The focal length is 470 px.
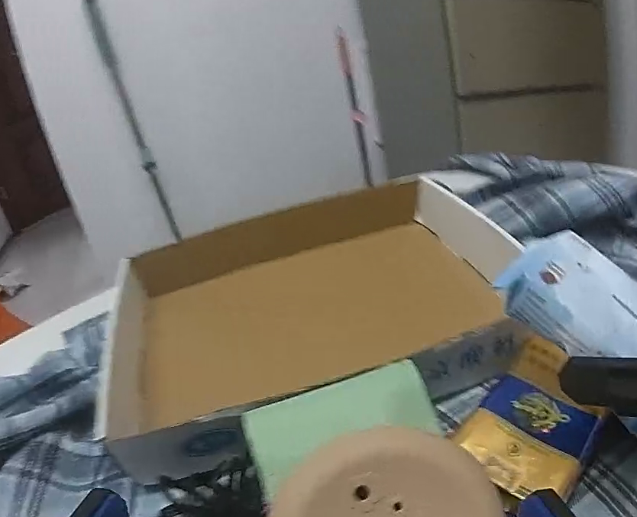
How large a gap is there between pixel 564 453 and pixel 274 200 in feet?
4.435

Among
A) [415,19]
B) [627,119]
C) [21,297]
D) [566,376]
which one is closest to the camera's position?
[566,376]

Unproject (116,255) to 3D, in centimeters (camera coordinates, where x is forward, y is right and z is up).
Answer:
(134.7, -61.4, 2.9)

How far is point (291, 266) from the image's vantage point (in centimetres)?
35.7

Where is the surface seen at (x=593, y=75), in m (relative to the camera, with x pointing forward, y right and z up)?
(1.055, 0.725, 0.537)

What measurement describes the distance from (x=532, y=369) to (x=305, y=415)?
0.362 ft

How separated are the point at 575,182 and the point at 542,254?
0.228 m

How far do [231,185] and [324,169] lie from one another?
29.9 cm

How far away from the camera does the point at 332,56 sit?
134.2 cm

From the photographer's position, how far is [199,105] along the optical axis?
1.277 metres

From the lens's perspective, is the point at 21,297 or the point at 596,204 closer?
the point at 596,204

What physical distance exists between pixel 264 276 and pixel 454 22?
838 millimetres

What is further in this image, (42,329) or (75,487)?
(42,329)

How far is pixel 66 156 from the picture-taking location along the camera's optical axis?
1186 mm

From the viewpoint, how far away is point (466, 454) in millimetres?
144

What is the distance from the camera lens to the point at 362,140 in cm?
112.1

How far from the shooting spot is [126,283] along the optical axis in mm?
313

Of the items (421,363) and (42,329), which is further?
(42,329)

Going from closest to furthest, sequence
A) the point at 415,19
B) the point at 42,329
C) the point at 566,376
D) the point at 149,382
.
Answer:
1. the point at 566,376
2. the point at 149,382
3. the point at 42,329
4. the point at 415,19

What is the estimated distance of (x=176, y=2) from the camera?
1.134 meters

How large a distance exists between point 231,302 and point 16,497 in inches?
7.66

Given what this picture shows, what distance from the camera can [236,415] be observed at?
0.188 m

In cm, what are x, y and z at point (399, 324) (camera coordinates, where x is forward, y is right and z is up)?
(27.7, 4.9, -3.9)
